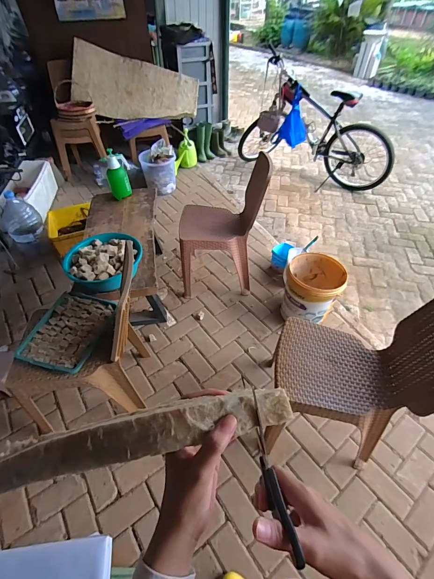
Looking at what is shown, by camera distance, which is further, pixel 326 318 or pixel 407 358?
pixel 326 318

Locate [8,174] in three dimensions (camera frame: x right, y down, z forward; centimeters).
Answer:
(-158.3, -87.1, 222.1)

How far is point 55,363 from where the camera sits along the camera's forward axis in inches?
44.03

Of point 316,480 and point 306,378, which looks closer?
point 306,378

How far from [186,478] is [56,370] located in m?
1.031

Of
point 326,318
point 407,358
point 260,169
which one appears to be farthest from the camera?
point 326,318

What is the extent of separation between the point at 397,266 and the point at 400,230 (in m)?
0.464

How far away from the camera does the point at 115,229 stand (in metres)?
1.749

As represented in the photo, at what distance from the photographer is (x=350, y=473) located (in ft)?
3.975

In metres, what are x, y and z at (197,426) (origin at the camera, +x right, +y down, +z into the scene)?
(-0.018, 0.130, 0.278)

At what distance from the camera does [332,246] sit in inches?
88.59

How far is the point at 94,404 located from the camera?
4.861ft

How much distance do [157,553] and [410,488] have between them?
1.353 meters

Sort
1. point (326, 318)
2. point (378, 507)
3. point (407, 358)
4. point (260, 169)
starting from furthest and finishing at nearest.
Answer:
point (326, 318) > point (260, 169) > point (378, 507) > point (407, 358)

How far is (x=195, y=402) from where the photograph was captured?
28.8 centimetres

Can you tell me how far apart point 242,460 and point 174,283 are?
3.849 feet

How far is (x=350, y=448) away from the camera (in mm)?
1270

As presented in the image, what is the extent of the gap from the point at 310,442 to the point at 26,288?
2.023 m

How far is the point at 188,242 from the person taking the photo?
165.5cm

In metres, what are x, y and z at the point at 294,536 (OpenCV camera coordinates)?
(0.067, 0.213, 0.252)

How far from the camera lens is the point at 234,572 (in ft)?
3.325

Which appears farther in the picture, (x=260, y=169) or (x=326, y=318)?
(x=326, y=318)

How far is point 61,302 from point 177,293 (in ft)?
2.638
